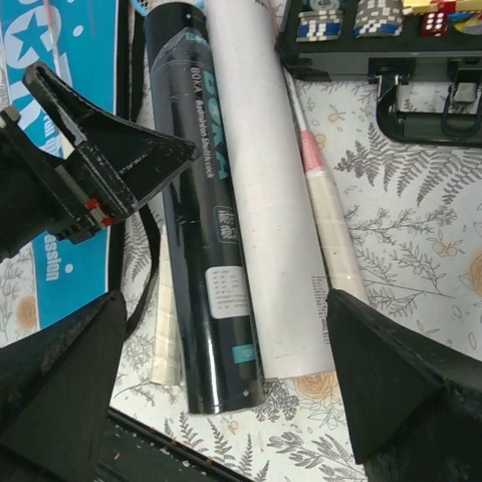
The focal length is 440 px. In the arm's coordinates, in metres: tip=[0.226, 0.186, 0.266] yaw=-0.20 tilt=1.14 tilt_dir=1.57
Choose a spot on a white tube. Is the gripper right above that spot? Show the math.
White tube: pixel (286, 273)
Spot straight below the gripper: (349, 325)
Error right in the picture ≈ -0.037 m
Error up in the picture ≈ 0.040 m
Picture right, in the arm's axes = (cos(yaw), sin(yaw)) = (cos(-0.20), sin(-0.20)) = (0.980, -0.199)
Picture up, in the arm's axes = (-sin(yaw), cos(yaw)) = (0.199, 0.980)
Move = error right * picture right + error up * picture up = -0.037 * (0.980, -0.199) + 0.040 * (0.199, 0.980) = (-0.028, 0.047) m
Goal = tip + move = (0.226, 0.186) + (-0.028, 0.047) = (0.198, 0.233) m
Length of the move = sqrt((-0.028)^2 + 0.047^2) = 0.055 m
Lined up (within 0.02 m)? 0.055 >= 0.02, so no
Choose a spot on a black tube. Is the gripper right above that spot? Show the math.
Black tube: pixel (206, 253)
Spot straight below the gripper: (349, 325)
Error right in the picture ≈ -0.107 m
Error up in the picture ≈ 0.062 m
Picture right, in the arm's axes = (cos(yaw), sin(yaw)) = (cos(-0.20), sin(-0.20)) = (0.980, -0.199)
Picture up, in the arm's axes = (-sin(yaw), cos(yaw)) = (0.199, 0.980)
Move = error right * picture right + error up * picture up = -0.107 * (0.980, -0.199) + 0.062 * (0.199, 0.980) = (-0.093, 0.082) m
Goal = tip + move = (0.226, 0.186) + (-0.093, 0.082) = (0.133, 0.268) m
Length of the move = sqrt((-0.093)^2 + 0.082^2) = 0.124 m
Lined up (within 0.02 m)? 0.124 >= 0.02, so no
